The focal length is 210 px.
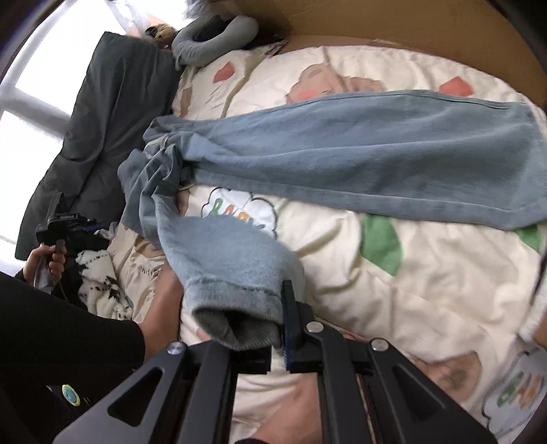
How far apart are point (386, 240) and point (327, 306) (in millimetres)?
98

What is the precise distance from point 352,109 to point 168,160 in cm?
37.6

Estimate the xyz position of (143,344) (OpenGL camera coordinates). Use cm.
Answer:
(-22.1, -18.9, -26.0)

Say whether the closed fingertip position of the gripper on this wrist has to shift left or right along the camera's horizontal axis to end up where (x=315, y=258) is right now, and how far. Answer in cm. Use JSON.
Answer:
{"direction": "right", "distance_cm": 4.5}

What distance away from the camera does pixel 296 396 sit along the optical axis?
20.0 cm

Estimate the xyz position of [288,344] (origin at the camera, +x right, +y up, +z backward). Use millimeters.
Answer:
(5, -44, -72)

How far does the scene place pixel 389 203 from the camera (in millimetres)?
201

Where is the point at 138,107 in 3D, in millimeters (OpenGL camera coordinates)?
(-466, 420, -505)

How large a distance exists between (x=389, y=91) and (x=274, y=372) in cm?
44.5

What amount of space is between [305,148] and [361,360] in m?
0.263

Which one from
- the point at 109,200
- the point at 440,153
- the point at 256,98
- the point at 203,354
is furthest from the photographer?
the point at 109,200

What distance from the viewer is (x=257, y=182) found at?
0.977 feet

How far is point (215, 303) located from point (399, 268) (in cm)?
19.4

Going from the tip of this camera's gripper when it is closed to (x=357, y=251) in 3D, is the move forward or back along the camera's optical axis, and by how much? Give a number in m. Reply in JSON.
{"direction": "forward", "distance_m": 0.089}

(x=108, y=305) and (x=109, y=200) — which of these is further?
(x=109, y=200)

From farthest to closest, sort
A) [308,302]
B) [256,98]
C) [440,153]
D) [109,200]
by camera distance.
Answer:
[109,200] > [256,98] > [308,302] > [440,153]

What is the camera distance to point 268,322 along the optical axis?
0.268 feet

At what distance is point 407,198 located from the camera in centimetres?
18.8

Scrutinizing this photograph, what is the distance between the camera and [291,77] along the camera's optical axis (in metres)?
0.358

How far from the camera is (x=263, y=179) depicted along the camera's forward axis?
28.7 cm

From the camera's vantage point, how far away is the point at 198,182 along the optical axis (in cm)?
39.8

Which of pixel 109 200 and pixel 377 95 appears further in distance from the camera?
pixel 109 200

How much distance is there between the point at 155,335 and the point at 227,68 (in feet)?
2.112

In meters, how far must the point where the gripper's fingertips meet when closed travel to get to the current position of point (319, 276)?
0.116

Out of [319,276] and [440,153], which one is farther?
[319,276]

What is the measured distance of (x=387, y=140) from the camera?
0.706ft

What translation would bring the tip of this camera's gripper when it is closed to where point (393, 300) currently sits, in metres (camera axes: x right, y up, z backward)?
(0.119, -0.034, -0.052)
